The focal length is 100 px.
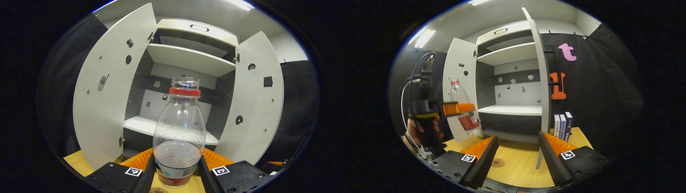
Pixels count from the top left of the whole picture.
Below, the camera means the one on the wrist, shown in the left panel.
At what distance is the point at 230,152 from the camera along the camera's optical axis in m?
0.25

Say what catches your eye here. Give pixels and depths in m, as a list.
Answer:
- bottle (179, 141): 0.079 m

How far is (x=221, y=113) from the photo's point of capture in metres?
0.46

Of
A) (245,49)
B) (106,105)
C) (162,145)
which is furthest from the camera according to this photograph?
(245,49)

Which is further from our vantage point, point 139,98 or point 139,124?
point 139,98

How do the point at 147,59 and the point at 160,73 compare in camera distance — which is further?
the point at 160,73

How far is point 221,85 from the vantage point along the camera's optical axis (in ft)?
1.74

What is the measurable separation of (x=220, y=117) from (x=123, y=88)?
0.50 meters

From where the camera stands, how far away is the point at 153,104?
648 millimetres

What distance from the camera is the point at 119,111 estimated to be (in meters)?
0.32

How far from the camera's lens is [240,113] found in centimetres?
29.0

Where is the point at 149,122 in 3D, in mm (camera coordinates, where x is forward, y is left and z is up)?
(526, 135, -174)

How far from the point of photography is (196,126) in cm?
8.3

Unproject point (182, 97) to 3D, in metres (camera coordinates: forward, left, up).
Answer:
(0.084, -0.009, 0.000)

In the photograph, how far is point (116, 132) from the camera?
0.31 m

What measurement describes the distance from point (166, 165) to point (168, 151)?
0.03 meters

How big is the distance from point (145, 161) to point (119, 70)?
293 mm

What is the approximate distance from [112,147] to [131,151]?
21.3 cm
